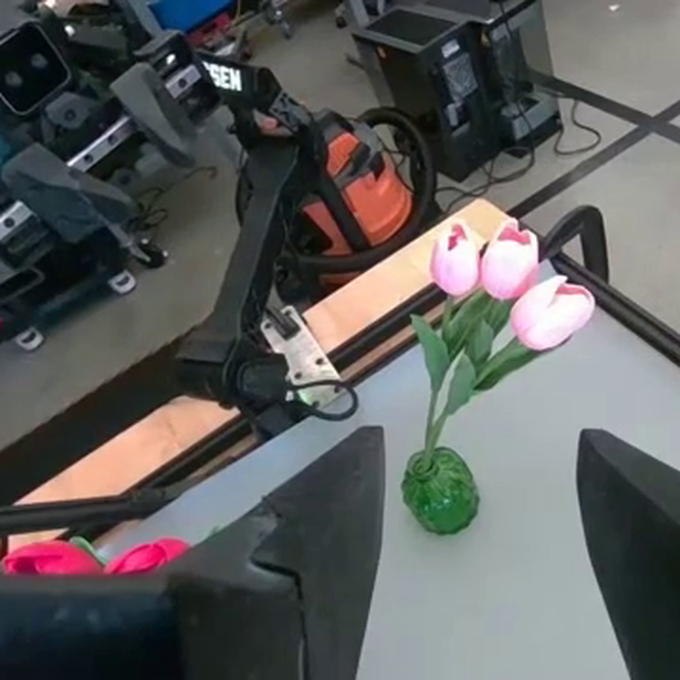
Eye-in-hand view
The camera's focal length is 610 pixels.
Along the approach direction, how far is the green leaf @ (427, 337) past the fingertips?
Roughly 0.274 m.

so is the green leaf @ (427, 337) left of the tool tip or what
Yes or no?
Yes.

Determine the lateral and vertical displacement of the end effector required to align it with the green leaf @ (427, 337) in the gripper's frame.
0.011 m to the left and 0.079 m down.

